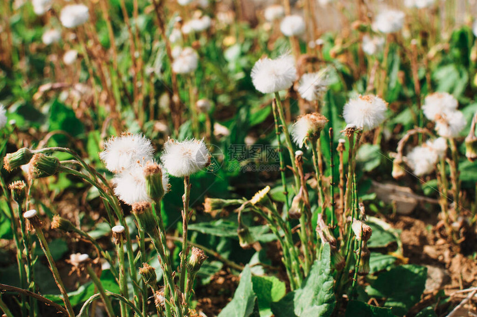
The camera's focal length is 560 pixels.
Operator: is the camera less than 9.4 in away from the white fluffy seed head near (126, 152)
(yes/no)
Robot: no
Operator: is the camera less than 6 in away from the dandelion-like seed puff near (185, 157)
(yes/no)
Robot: no
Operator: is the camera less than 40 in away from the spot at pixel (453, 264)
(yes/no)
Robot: yes
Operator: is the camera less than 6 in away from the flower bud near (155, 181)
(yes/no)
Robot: no
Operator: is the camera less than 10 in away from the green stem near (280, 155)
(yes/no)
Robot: no
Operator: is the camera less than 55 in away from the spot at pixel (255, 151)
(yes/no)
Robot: yes
